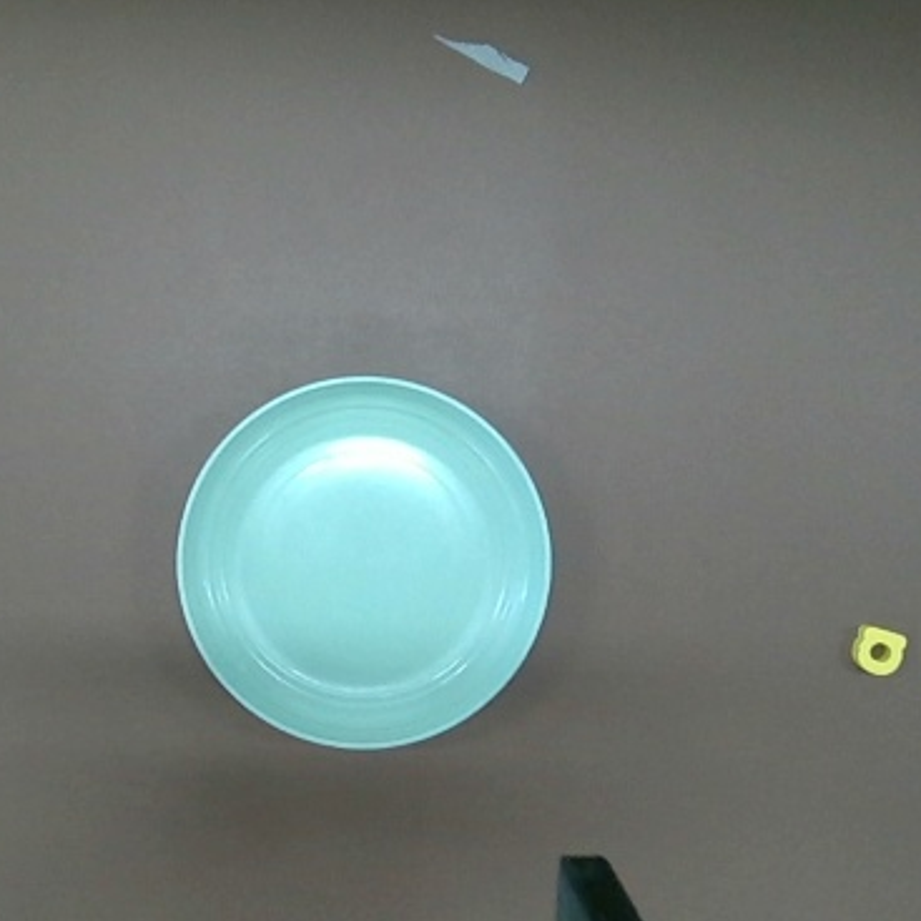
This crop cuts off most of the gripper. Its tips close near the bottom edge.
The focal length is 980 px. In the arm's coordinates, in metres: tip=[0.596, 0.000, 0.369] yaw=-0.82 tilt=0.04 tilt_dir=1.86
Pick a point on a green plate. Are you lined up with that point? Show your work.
Green plate: at (362, 555)
Where the gripper would land: (340, 575)
Gap right in the picture ≈ 0.012 m
Gap up in the picture ≈ 0.010 m
Picture right, in the arm's axes = (cos(yaw), sin(yaw)) = (cos(-0.82), sin(-0.82)) = (0.682, -0.731)
Picture up, in the arm's axes = (-sin(yaw), cos(yaw)) = (0.731, 0.682)
Move = gap right · picture right + gap up · picture up = 0.012 · (0.682, -0.731) + 0.010 · (0.731, 0.682) = (0.015, -0.002) m
New position = tip + move = (0.596, 0.000) + (0.015, -0.002) = (0.611, -0.002) m
Length of the move = √(0.015² + (-0.002)²) = 0.015 m
Lined up (within 0.02 m)? 0.015 < 0.02, so yes
